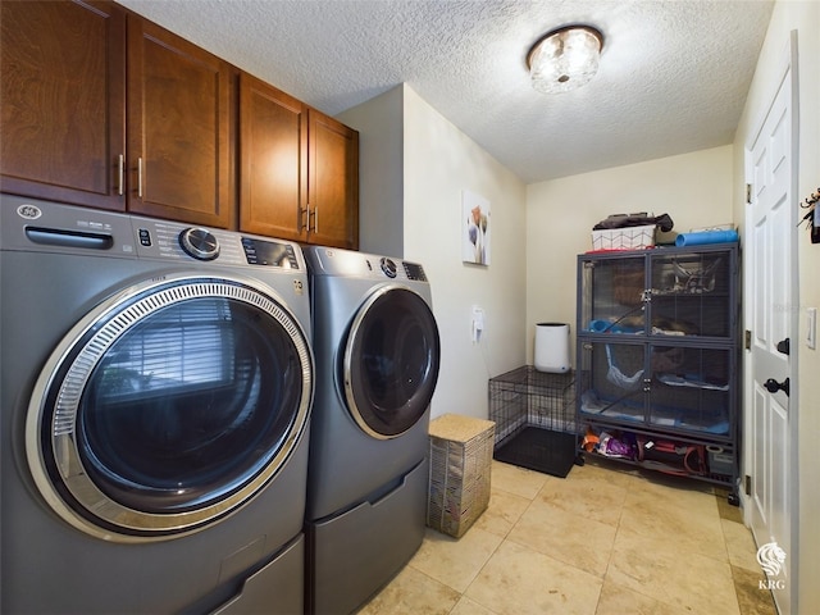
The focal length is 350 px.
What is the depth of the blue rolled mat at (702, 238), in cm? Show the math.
Opposite edges: (675, 239), (737, 234)
Real size ≈ 38.5 cm
Apparent size = √((737 − 675)² + (239 − 234)²) = 62 px
Depth = focal length × real size / apparent size = 350 × 38.5 / 62 = 217.3 cm
